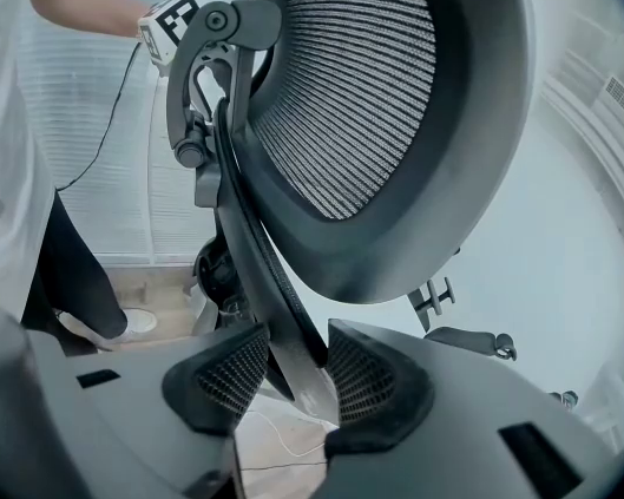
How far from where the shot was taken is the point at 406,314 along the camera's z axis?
0.661 metres

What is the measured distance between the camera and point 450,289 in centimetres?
129.5

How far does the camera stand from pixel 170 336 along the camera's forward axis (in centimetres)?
74.2

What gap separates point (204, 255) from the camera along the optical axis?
14.57 inches

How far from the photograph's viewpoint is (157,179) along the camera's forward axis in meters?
0.572

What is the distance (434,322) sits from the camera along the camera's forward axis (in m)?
1.511

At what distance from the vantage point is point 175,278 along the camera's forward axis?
0.899 m

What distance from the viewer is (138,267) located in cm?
78.3
